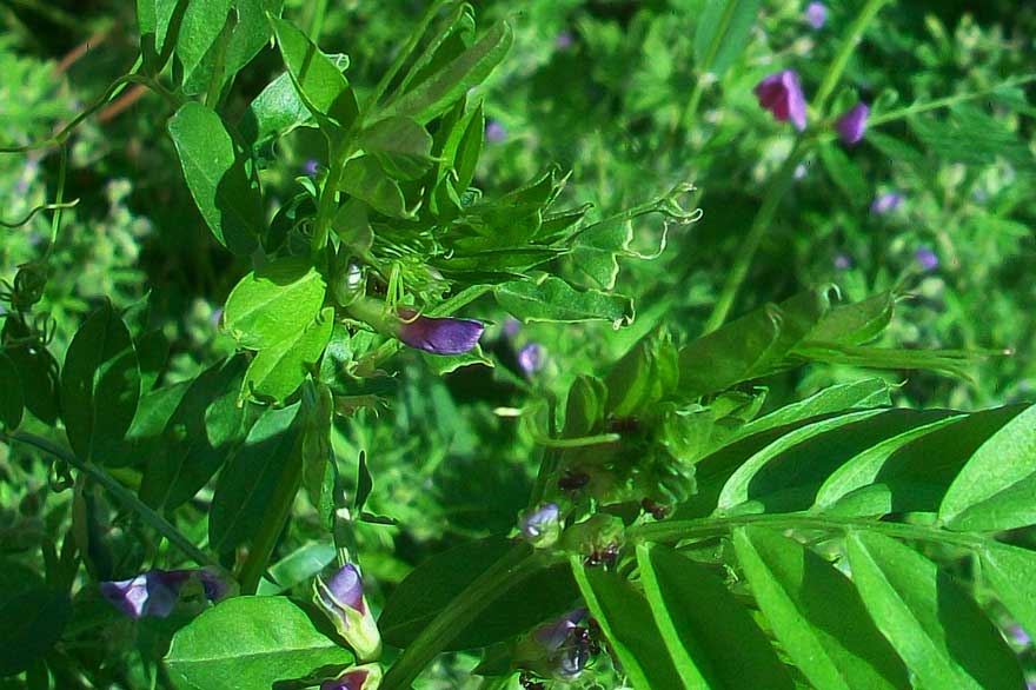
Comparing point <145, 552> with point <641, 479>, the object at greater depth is point <145, 552>.
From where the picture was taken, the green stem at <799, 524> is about 8 inches away.
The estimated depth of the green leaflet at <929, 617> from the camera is 8 inches.
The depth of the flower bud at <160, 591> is 9 inches.
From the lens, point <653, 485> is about 7 inches away.
